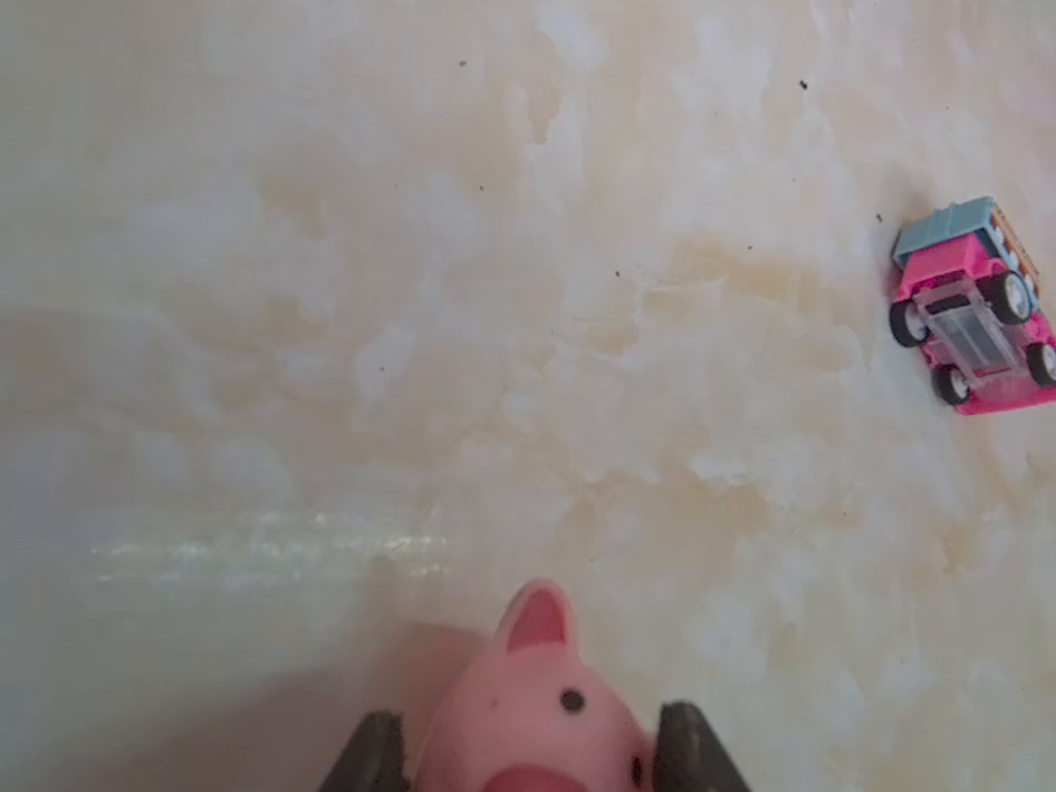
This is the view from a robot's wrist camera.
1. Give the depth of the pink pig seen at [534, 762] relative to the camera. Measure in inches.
roughly 3.4 inches
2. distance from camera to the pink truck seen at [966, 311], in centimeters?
roughly 19.6 centimeters
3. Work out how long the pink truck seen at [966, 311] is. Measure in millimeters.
roughly 54 millimeters
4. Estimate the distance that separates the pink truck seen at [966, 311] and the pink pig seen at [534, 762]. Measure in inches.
roughly 6.5 inches
